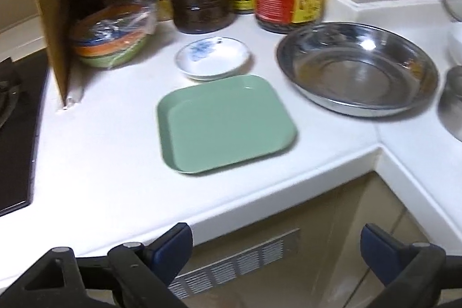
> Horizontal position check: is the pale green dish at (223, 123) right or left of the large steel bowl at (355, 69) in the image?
Left
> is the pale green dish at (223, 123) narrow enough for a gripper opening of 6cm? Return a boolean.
False
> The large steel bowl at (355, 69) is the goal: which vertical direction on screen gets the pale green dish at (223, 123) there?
Up
